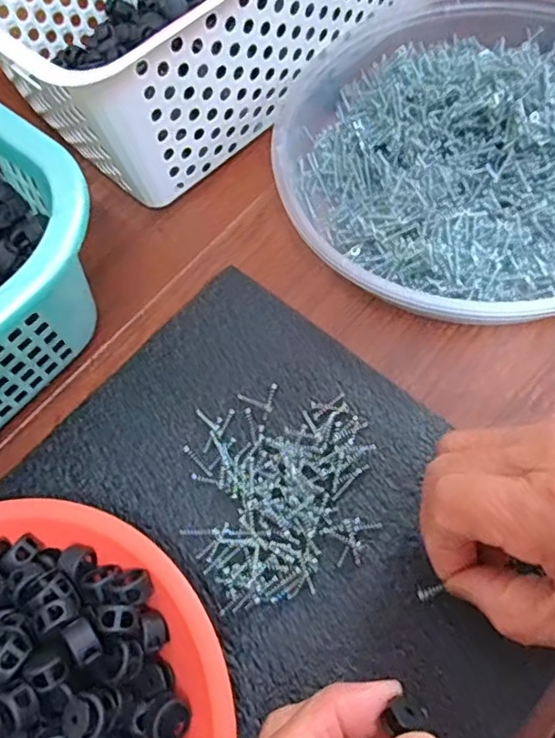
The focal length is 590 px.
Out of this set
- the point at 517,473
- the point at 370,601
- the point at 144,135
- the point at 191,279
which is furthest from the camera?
the point at 191,279

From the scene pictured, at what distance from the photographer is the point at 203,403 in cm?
31.1

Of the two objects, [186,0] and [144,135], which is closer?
[144,135]

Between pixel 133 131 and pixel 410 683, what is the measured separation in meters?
0.301

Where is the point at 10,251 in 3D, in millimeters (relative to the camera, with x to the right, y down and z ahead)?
(-132, -58, 290)

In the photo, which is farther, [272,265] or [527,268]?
[272,265]

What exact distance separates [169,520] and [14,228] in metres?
0.167

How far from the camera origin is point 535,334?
12.41 inches

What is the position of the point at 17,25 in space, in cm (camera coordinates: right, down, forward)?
(-18.4, -24.3, 41.4)

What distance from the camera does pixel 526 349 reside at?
1.027 ft

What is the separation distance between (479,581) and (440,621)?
48mm

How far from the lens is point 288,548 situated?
10.59 inches

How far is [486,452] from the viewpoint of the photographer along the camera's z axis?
0.724 feet

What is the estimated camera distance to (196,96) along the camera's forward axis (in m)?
0.329

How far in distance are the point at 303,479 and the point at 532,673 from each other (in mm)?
123

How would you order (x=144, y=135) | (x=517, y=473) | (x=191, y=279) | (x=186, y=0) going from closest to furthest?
(x=517, y=473) → (x=144, y=135) → (x=191, y=279) → (x=186, y=0)

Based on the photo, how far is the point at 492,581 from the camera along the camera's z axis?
0.703ft

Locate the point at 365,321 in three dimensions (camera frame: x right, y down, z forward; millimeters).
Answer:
(50, -27, 333)

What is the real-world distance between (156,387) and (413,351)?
0.141 meters

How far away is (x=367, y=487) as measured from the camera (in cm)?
28.2

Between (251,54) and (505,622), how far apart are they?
0.311m

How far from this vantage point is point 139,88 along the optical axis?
0.980ft
